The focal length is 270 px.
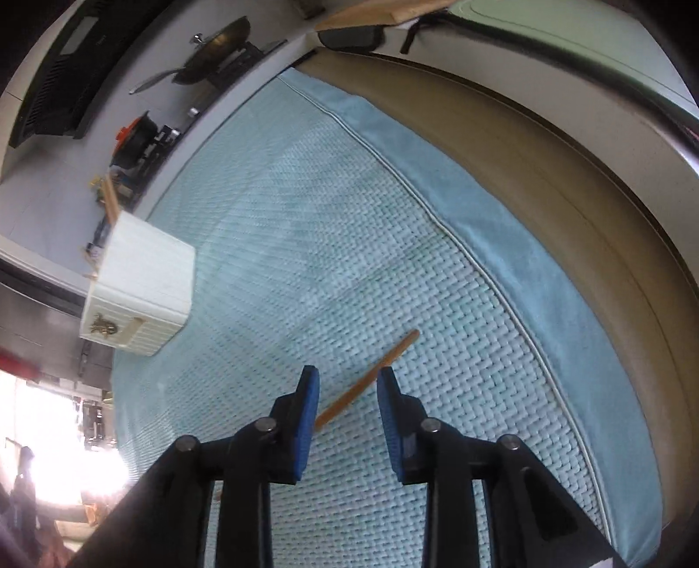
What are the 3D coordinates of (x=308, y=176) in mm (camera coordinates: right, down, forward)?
(-36, -122, 239)

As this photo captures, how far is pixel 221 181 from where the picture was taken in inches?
14.23

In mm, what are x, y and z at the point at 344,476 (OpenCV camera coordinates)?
(-1, 101, 133)

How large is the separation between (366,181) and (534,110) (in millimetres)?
144

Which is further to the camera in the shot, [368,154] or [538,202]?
[368,154]

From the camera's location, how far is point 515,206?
128mm

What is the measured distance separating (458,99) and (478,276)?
6.85 inches

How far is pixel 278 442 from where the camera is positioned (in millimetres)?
71

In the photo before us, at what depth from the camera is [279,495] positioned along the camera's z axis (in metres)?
0.149

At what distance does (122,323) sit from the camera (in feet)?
0.753

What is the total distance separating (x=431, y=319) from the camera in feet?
0.449

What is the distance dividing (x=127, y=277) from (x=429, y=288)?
0.938 ft

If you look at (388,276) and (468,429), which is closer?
(468,429)

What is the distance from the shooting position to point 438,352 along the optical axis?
5.11 inches

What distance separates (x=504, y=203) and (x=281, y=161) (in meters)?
0.236

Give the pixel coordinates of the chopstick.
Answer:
[371, 380]

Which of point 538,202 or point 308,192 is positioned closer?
point 538,202

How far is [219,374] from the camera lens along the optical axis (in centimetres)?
21.7
